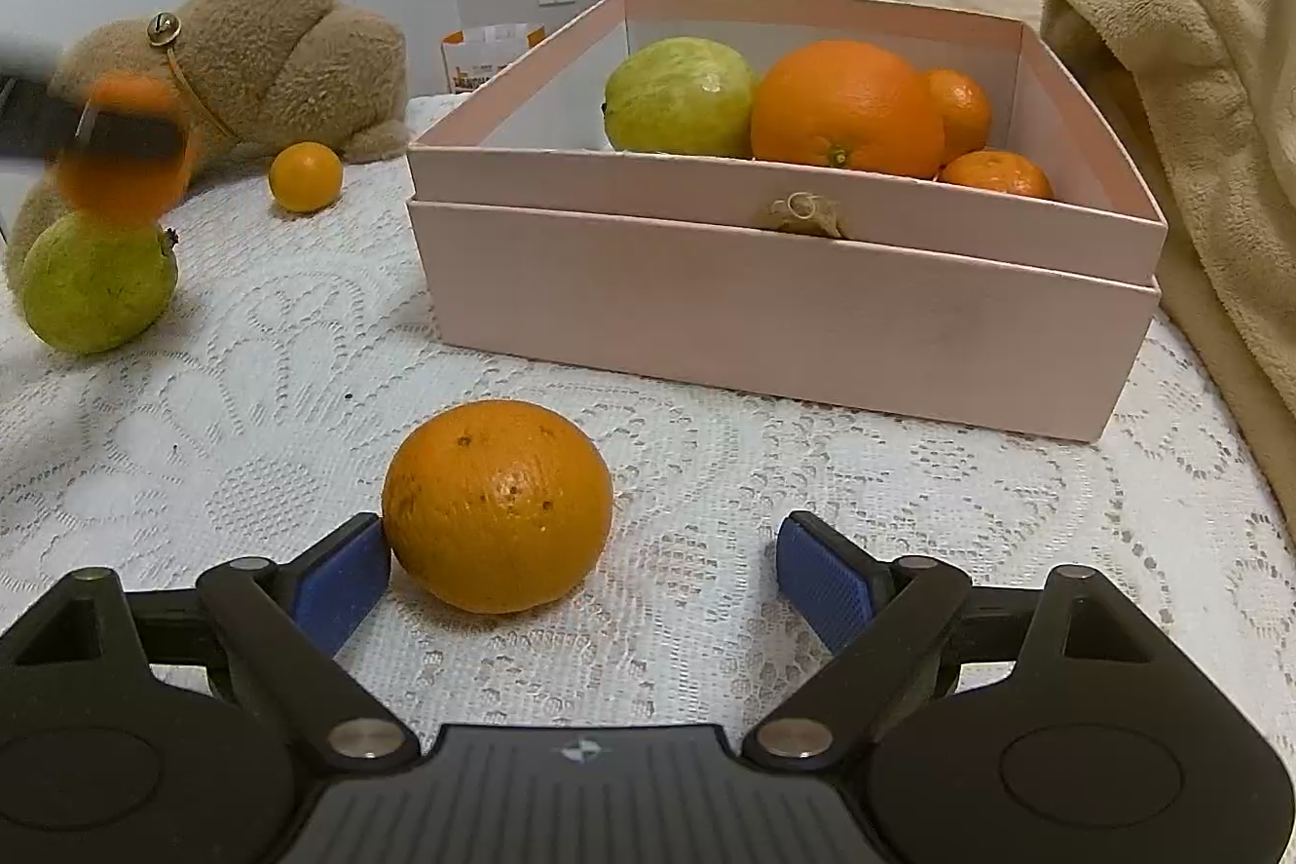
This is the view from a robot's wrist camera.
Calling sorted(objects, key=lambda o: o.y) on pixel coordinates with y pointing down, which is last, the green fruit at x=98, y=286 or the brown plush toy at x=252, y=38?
the green fruit

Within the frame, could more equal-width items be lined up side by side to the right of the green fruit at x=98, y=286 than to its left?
yes

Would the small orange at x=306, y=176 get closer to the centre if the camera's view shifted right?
no

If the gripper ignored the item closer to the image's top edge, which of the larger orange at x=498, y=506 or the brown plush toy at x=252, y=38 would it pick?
the larger orange

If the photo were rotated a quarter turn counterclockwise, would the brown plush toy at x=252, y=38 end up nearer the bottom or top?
bottom

